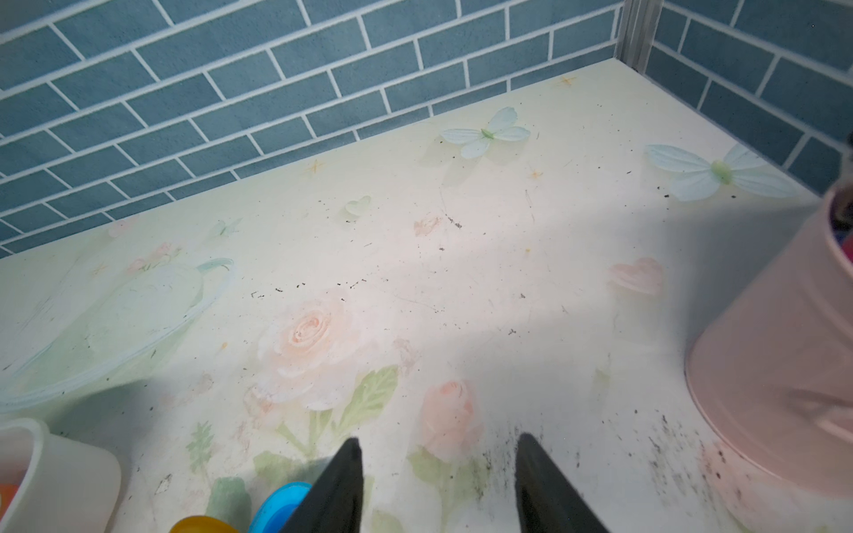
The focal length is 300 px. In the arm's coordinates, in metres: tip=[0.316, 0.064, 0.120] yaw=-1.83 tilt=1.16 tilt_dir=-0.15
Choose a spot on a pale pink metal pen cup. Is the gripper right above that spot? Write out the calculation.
Pale pink metal pen cup: pixel (768, 371)
Spot straight below the gripper: (479, 490)
Offset right in the image: about 0.137 m
Offset up in the image: about 0.032 m
Image right, in the arm's axes = (cos(yaw), sin(yaw)) = (cos(-1.83), sin(-1.83)) = (-0.256, -0.967)
Image up, in the arm's axes = (-sin(yaw), cos(yaw)) = (0.967, -0.256)
Move = offset right * image right + offset up * image up = 0.137 * (-0.256, -0.967) + 0.032 * (0.967, -0.256) = (-0.004, -0.141) m
New position = tip + move = (0.316, 0.064) + (-0.004, -0.141) = (0.312, -0.077) m
Length of the move = sqrt((-0.004)^2 + (-0.141)^2) = 0.141 m
Lined up (within 0.02 m)? 0.141 >= 0.02, so no
